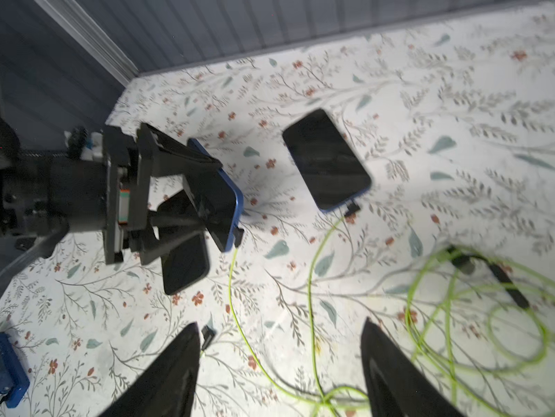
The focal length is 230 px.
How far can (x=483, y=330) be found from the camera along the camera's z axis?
0.194 metres

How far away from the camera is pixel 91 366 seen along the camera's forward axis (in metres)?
0.327

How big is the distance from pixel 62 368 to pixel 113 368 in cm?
9.9

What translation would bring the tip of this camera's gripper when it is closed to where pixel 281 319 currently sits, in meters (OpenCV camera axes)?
(0.001, 0.064, 0.163)

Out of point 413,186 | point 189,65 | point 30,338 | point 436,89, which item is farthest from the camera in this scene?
point 189,65

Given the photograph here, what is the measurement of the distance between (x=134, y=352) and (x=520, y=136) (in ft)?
1.680

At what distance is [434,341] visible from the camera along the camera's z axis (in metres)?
0.203

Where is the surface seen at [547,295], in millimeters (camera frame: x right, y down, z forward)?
(223, 67, 187)

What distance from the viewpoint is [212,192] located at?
0.253m

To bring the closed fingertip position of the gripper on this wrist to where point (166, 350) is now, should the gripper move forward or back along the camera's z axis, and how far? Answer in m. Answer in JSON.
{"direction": "back", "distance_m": 0.021}

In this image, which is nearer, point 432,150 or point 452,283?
point 452,283

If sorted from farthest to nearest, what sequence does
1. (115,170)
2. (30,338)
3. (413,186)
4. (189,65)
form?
(189,65), (30,338), (413,186), (115,170)

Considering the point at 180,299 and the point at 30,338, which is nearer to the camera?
the point at 180,299

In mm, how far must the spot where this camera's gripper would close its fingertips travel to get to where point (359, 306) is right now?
167

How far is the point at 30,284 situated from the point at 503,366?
2.265 ft

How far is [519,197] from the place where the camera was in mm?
220

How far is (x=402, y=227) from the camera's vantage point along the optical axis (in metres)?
0.249

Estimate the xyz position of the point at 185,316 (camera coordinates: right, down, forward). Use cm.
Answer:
(-11.8, 12.9, 30.4)

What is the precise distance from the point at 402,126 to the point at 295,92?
0.183 m

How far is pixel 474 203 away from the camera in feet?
0.762

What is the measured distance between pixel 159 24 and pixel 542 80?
0.675 m

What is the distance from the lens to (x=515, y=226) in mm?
213

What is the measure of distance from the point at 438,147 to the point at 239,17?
0.430 metres

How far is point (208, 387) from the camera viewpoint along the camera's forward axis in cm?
26.0

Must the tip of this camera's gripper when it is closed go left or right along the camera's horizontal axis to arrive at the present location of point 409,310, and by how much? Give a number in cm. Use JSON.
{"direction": "right", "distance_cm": 12.1}

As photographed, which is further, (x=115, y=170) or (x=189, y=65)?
(x=189, y=65)

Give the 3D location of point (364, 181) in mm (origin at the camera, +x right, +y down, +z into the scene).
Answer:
(104, -30, 277)
